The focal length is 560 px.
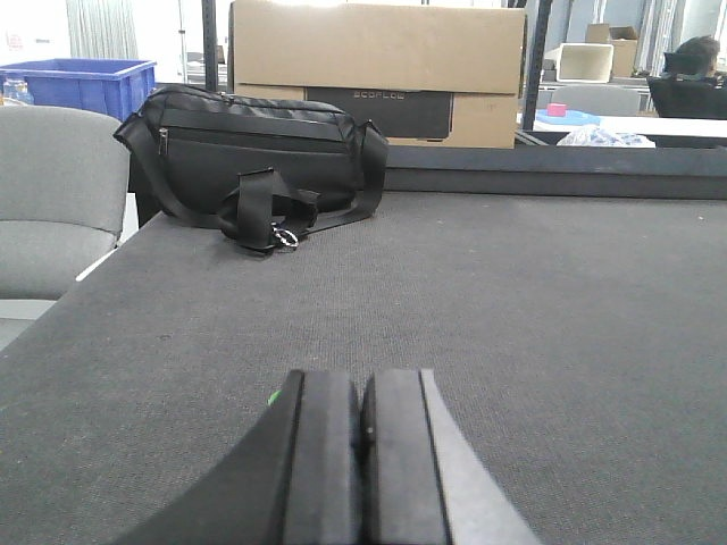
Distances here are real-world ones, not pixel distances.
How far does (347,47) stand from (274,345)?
568 millimetres

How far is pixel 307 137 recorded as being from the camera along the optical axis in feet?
2.474

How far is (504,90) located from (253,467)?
2.915 feet

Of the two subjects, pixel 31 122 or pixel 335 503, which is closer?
pixel 335 503

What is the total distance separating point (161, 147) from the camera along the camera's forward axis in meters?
0.727

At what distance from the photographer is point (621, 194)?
91.4cm

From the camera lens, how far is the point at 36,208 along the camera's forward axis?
1.114m

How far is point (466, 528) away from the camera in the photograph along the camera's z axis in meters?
0.068

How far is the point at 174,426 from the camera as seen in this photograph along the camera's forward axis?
34.9 cm

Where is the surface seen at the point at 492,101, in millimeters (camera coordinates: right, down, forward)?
(227, -231, 889)

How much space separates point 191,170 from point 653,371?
0.564 meters

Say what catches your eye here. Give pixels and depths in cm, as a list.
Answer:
- cardboard box [375, 51]: 86.1 cm
- black bag [256, 153]: 73.8 cm
- blue bin [80, 83]: 130.4 cm

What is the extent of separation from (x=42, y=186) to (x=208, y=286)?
743mm

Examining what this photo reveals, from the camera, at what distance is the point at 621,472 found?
32.4 centimetres

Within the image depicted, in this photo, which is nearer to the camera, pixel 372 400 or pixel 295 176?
pixel 372 400

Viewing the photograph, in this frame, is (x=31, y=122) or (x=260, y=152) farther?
(x=31, y=122)

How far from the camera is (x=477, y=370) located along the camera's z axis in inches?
16.52

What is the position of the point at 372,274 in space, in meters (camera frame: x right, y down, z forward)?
(0.024, 0.028, 0.586)
